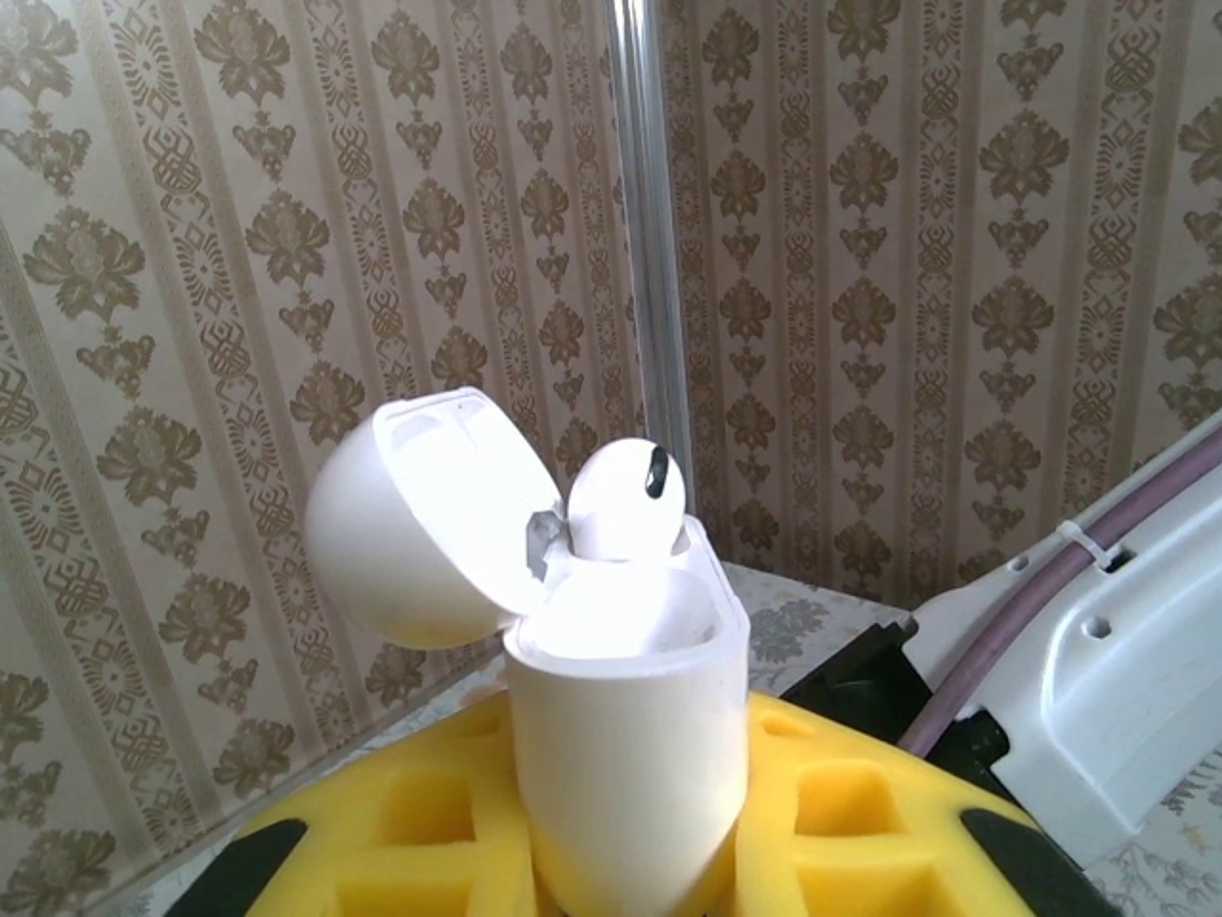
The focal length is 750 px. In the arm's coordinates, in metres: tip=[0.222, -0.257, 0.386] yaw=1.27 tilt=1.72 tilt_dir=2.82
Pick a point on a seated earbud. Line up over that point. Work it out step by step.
Seated earbud: pixel (625, 501)
Where the gripper would land: (631, 732)
Gap right in the image ≈ 0.003 m
Gap up in the image ≈ 0.002 m
Image right, in the arm's axes = (cos(yaw), sin(yaw)) = (cos(1.27), sin(1.27)) = (0.296, 0.955)
Image up, in the arm's axes = (-sin(yaw), cos(yaw)) = (-0.955, 0.296)
Move = gap right · image right + gap up · image up = 0.003 · (0.296, 0.955) + 0.002 · (-0.955, 0.296) = (-0.001, 0.003) m
Goal = tip + move = (0.222, -0.257) + (-0.001, 0.003) = (0.221, -0.254) m
Length of the move = √((-0.001)² + 0.003²) = 0.003 m
Lined up to begin with (within 0.02 m)? 0.003 < 0.02, so yes
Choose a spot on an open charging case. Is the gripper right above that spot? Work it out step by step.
Open charging case: pixel (621, 707)
Where the gripper would land: (631, 732)
Gap right in the image ≈ 0.001 m
Gap up in the image ≈ -0.031 m (measured in the arm's xy plane; from this camera angle, the point appears above the landing spot)
Image right, in the arm's axes = (cos(yaw), sin(yaw)) = (cos(1.27), sin(1.27)) = (0.296, 0.955)
Image up, in the arm's axes = (-sin(yaw), cos(yaw)) = (-0.955, 0.296)
Move = gap right · image right + gap up · image up = 0.001 · (0.296, 0.955) + (-0.031) · (-0.955, 0.296) = (0.030, -0.008) m
Goal = tip + move = (0.222, -0.257) + (0.030, -0.008) = (0.252, -0.265) m
Length of the move = √(0.030² + (-0.008)²) = 0.031 m
Lined up (within 0.02 m)? 0.031 ≥ 0.02, so no
